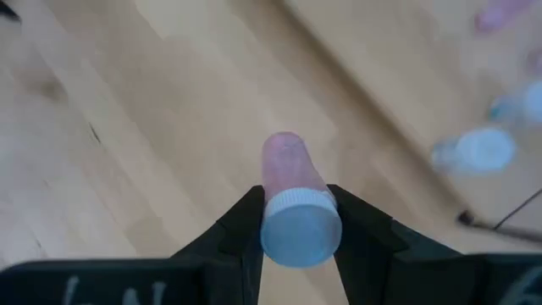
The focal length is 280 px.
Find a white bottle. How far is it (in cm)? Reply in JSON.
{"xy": [475, 153], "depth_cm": 20.2}
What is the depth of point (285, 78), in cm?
33.3
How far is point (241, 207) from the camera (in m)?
0.083
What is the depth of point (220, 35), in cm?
34.7
